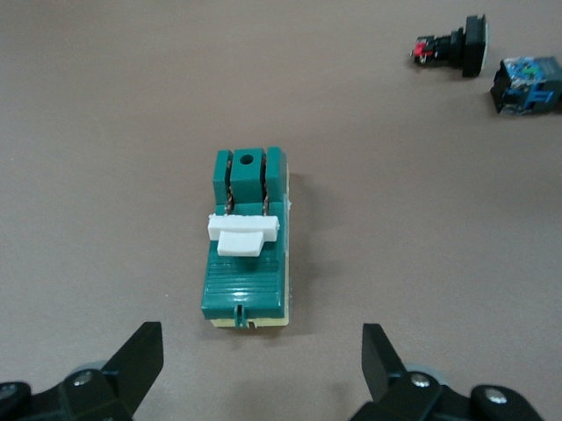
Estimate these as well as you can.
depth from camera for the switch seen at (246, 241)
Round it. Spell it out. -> Eighteen centimetres.
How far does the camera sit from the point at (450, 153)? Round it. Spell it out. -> Twenty-six centimetres.
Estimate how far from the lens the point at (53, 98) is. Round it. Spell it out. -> Thirty-seven centimetres.
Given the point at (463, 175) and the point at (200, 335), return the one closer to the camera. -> The point at (200, 335).
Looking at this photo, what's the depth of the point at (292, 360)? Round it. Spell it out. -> Eighteen centimetres.
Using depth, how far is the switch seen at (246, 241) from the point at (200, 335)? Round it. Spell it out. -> Seven centimetres.
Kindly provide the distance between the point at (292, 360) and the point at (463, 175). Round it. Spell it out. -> Eighteen centimetres.
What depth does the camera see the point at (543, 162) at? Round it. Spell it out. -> Twenty-five centimetres.
